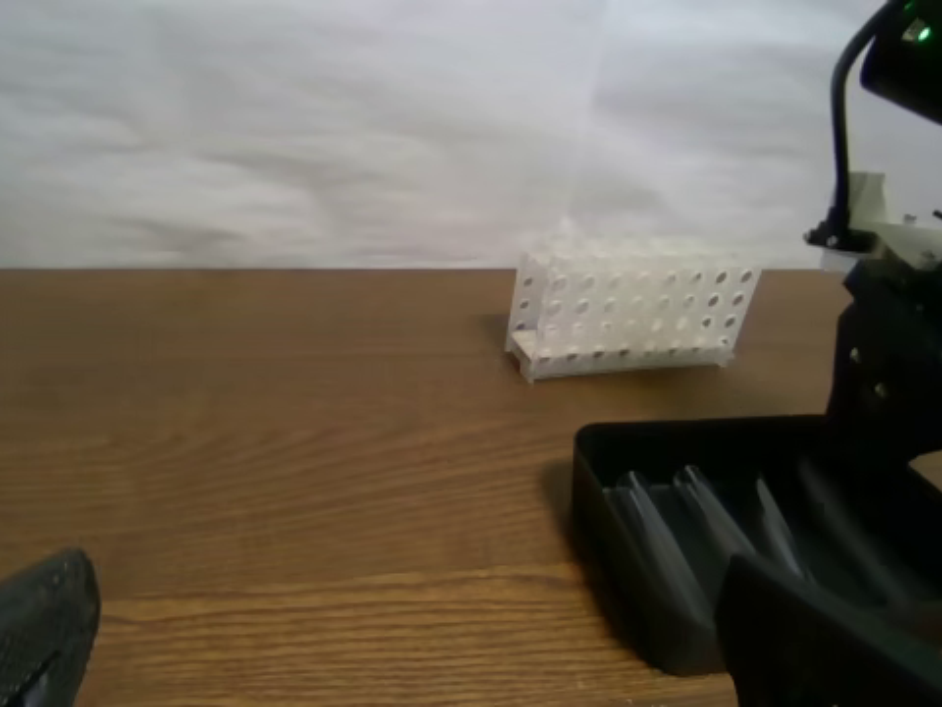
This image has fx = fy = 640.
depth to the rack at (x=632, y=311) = 47.6 cm.
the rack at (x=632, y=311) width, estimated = 9.9 cm.
